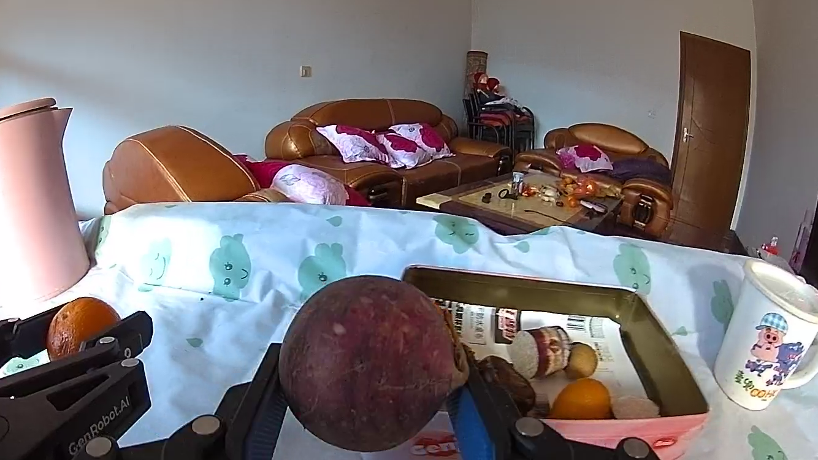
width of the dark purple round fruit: 5 centimetres
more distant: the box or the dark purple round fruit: the box
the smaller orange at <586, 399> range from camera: 17 centimetres
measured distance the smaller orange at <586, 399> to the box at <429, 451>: 9 centimetres
